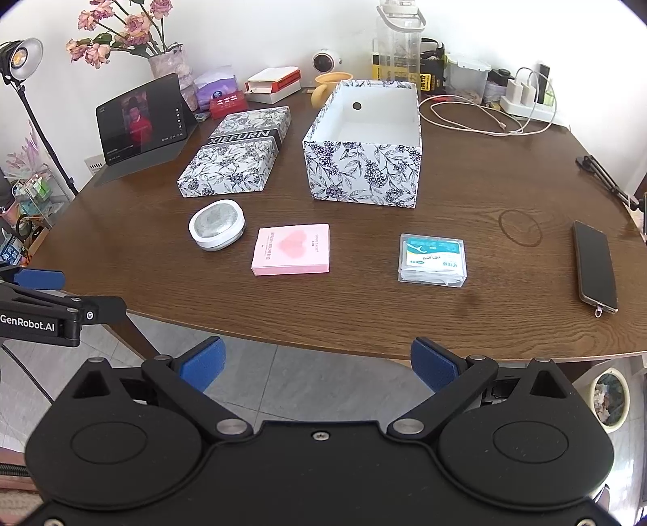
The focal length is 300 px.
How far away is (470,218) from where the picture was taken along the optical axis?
38.3cm

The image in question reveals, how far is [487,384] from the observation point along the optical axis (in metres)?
0.069

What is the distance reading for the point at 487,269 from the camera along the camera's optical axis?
32.9 cm

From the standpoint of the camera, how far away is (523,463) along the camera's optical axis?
0.036 m

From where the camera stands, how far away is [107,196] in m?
0.573

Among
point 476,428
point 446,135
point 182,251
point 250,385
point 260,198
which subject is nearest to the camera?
point 476,428

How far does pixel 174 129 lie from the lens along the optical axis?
65.1cm

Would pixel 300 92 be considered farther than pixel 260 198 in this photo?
Yes

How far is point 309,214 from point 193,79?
27.79 inches

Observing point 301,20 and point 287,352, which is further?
point 287,352

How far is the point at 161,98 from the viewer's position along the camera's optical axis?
60.9 centimetres

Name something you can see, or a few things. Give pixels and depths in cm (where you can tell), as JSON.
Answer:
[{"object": "phone", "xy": [596, 265]}, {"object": "pink card box", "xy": [291, 249], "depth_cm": 36.4}, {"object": "round white case", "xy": [217, 225], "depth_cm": 38.8}, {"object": "clear floss-pick box", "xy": [433, 260]}]

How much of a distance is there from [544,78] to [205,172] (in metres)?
0.909

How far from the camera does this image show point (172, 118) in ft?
2.090

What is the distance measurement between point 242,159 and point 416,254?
0.330 meters

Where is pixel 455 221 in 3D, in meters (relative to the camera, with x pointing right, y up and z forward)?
(0.191, 0.060, 0.384)

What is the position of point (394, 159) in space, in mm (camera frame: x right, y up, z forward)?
(95, 131, 351)

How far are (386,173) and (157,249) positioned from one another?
1.185ft
